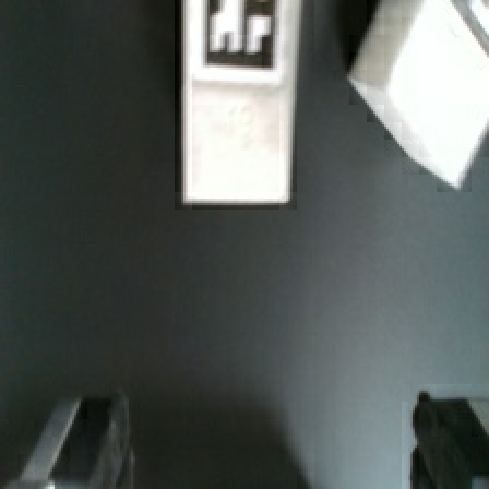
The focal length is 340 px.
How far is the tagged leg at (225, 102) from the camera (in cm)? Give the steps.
Real size ~ 3.2 cm
Edge pixels: (181, 102), (294, 104)
Size in pixels = sqrt((294 - 181)**2 + (104 - 102)**2) = 113 px
Depth = focal length * real size / size in pixels = 340 * 3.2 / 113 = 9.6 cm
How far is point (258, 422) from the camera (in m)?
0.149
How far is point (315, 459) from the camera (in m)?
0.154
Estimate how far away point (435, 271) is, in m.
0.142
